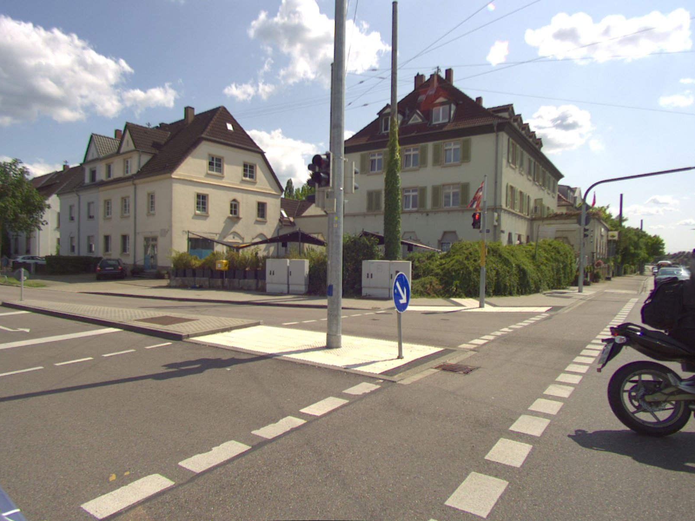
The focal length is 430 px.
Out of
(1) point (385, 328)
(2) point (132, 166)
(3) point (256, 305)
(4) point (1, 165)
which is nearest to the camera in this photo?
(1) point (385, 328)

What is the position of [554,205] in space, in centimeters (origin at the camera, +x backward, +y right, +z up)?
(-4602, 2121, 551)

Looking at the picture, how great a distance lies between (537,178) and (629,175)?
1853 centimetres

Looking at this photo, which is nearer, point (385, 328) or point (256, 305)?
point (385, 328)

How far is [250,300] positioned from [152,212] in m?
19.1

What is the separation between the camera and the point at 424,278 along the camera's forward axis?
1846cm

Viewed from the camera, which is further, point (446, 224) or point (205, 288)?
point (446, 224)

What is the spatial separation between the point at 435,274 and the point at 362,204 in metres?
17.2

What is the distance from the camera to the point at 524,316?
12.8m

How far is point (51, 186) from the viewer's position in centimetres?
5063

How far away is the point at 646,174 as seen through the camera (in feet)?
67.2

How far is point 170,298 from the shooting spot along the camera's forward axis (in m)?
17.2

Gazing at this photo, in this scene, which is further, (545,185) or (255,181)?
(545,185)

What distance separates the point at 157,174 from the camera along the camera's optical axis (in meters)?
29.8

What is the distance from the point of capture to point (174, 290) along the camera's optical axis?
20721 mm

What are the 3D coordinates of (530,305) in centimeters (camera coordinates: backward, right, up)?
(-1563, 639, -151)

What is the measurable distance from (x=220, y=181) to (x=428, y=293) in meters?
20.9

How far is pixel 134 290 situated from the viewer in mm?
20810

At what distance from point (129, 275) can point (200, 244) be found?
5.88 m

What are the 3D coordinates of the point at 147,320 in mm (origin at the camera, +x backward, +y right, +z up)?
(-9369, -4457, -1300)

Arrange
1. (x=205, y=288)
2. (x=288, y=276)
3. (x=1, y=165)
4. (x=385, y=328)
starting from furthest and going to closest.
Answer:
1. (x=1, y=165)
2. (x=205, y=288)
3. (x=288, y=276)
4. (x=385, y=328)

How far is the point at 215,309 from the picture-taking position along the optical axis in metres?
13.3

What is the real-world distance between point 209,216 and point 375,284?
61.2 ft
